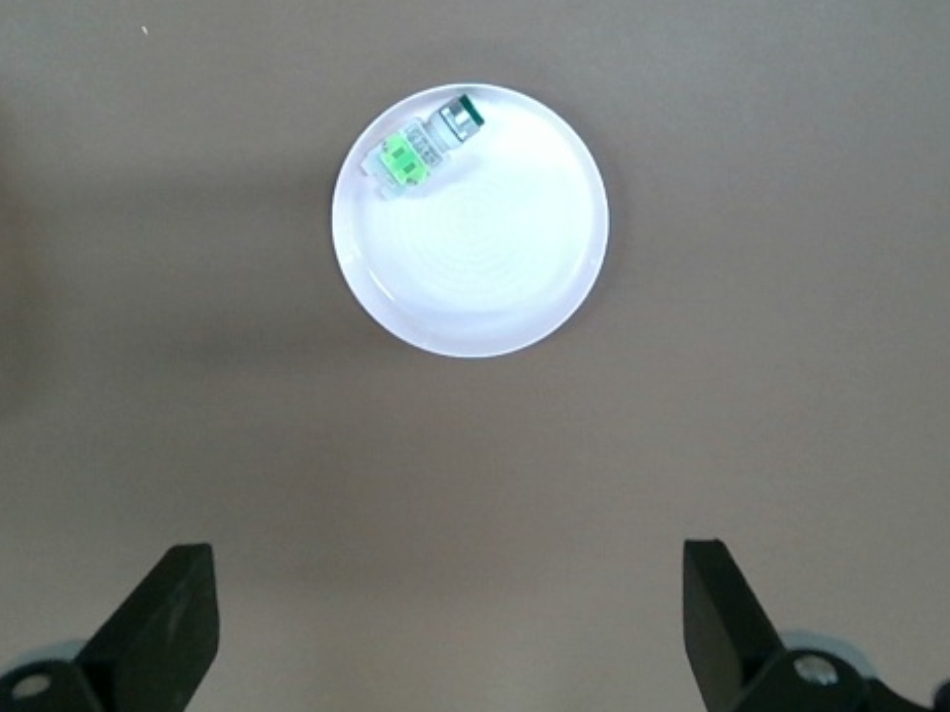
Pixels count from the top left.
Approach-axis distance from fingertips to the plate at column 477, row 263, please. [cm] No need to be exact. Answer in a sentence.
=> The fingertips would draw level with the plate at column 477, row 263 after a forward move of 38 cm.
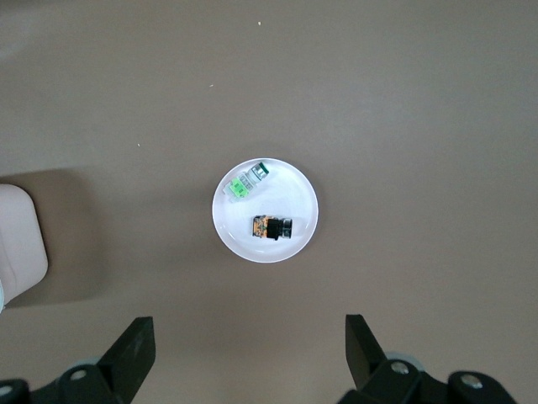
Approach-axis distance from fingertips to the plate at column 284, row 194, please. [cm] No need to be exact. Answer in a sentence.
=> The fingertips would draw level with the plate at column 284, row 194 after a forward move of 41 cm.
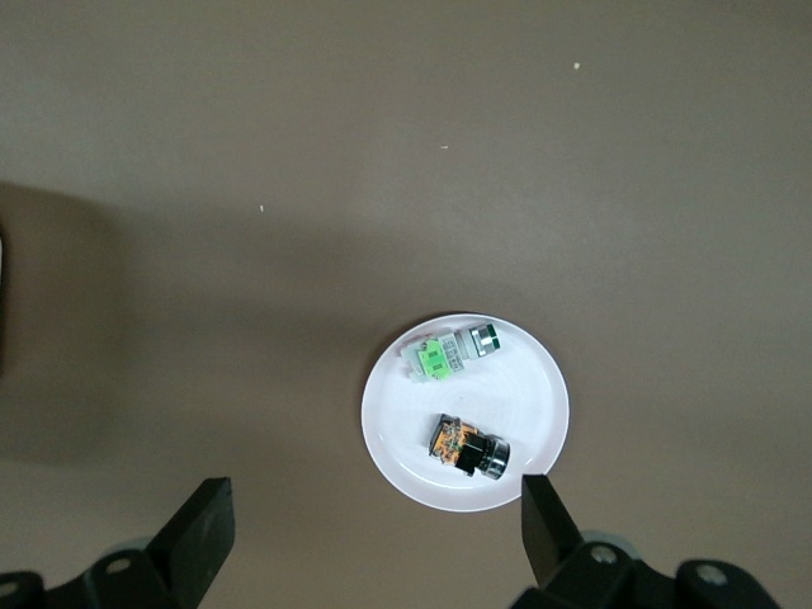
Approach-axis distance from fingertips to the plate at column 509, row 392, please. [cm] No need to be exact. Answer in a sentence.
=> The fingertips would draw level with the plate at column 509, row 392 after a forward move of 27 cm.
